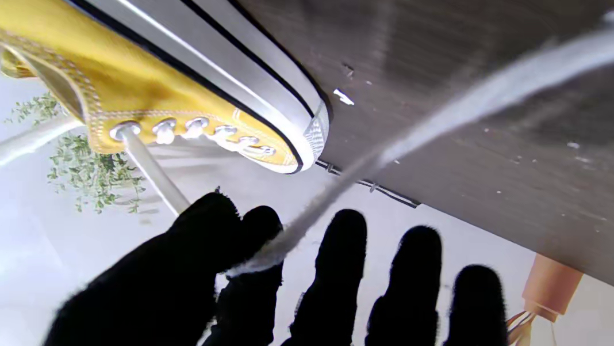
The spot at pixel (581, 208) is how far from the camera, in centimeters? Approximately 19.3 cm.
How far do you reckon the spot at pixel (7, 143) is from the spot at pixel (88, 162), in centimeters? Estimated: 14.7 cm.
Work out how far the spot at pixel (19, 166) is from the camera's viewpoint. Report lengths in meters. Looks like 0.488 m.
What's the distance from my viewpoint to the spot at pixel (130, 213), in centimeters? 47.2 cm.
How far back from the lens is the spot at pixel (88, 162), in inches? Around 19.3 in.
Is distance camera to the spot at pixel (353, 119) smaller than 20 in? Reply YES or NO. YES.
